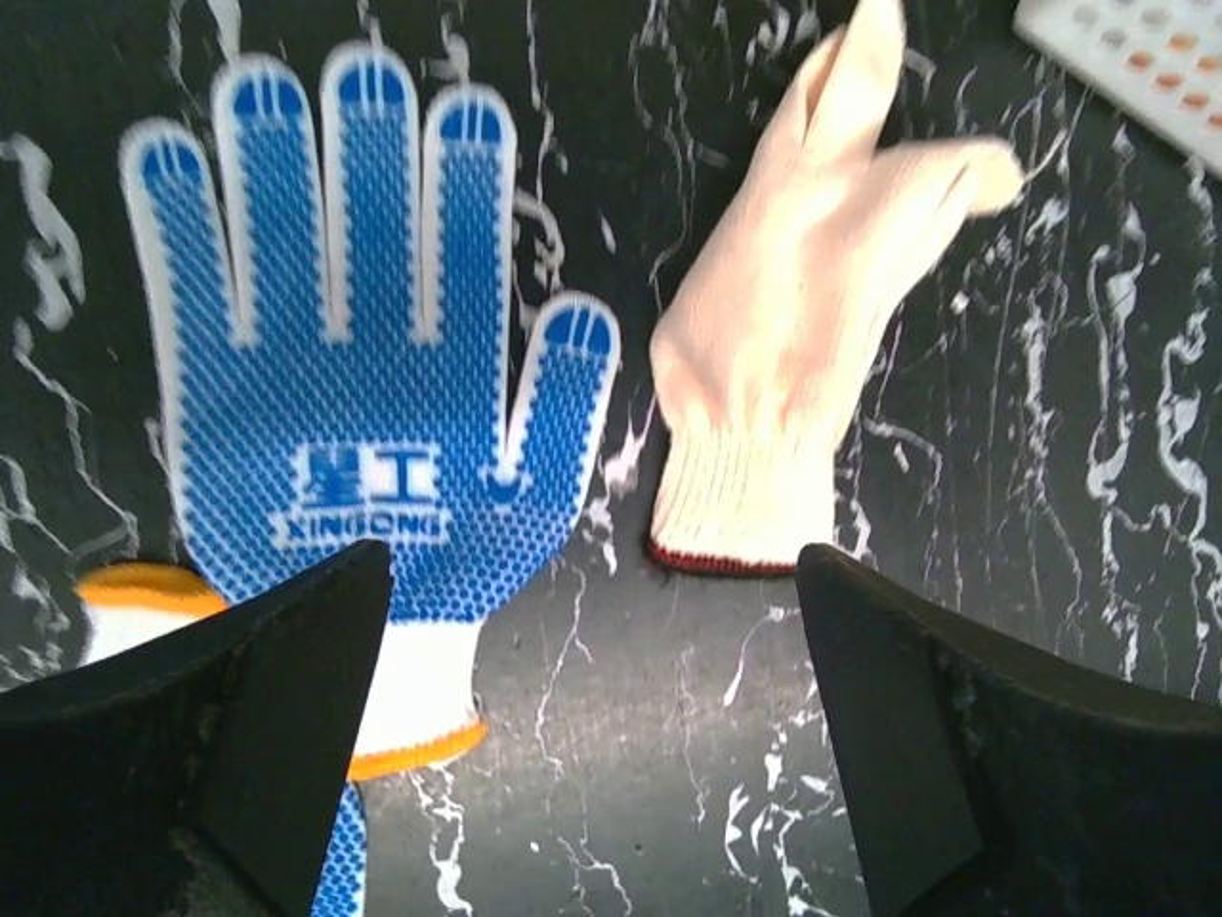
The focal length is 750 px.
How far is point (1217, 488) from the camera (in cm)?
32.9
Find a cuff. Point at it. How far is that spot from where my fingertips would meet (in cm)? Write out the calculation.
Where the fingertips would meet: at (592, 559), depth ≈ 14.9 cm
Cuff: at (745, 501), depth ≈ 25.8 cm
Ahead = object depth − fingertip depth = 25.8 − 14.9 = 10.9 cm
Right of the fingertips ≈ 5.2 cm
Down from the fingertips ≈ -0.6 cm
Straight-line distance = √(ahead² + right² + down²) = √(10.9² + 5.2² + (-0.6)²) = 12.1 cm
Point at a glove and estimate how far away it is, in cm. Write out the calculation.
Location: (333, 344)
Edge pixels: (337, 51), (450, 756)
Apparent span = √((450 − 337)² + (756 − 51)²) = 714 px
True span ≈ 22.3 cm
Distance = focal length × true span ÷ apparent span = 750 × 22.3 ÷ 714 = 23.4 cm
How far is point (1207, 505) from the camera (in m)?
0.33
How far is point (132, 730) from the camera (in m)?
0.07
